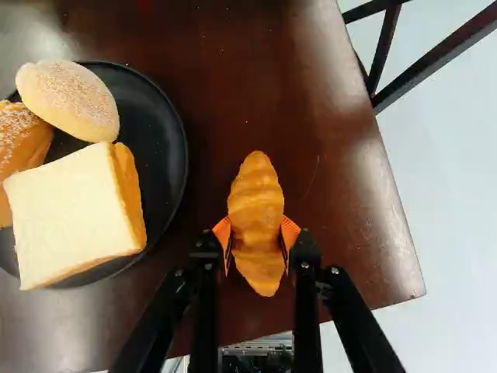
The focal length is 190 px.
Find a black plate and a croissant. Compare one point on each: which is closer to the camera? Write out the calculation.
Black plate: pixel (152, 131), depth ≈ 21.7 cm
Croissant: pixel (256, 201), depth ≈ 17.0 cm
Comparison: 17.0 < 21.7
Answer: croissant
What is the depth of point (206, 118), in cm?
22.7
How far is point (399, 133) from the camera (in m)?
1.006
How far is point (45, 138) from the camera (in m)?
0.202
